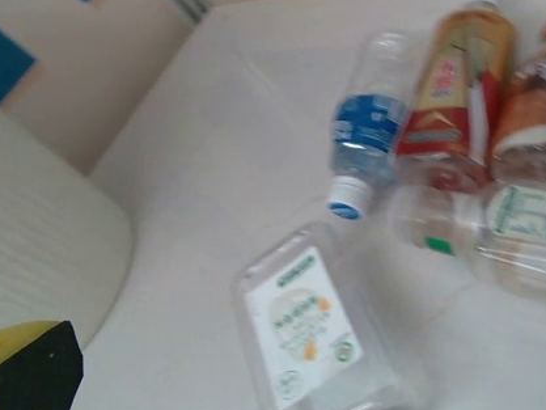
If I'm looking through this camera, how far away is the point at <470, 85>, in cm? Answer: 32.3
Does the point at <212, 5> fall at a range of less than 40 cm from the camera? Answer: No
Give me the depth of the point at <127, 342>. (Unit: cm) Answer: 48.6
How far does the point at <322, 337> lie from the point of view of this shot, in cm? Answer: 30.4
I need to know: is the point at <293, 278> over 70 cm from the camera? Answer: No
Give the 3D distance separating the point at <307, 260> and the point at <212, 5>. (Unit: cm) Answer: 61.7
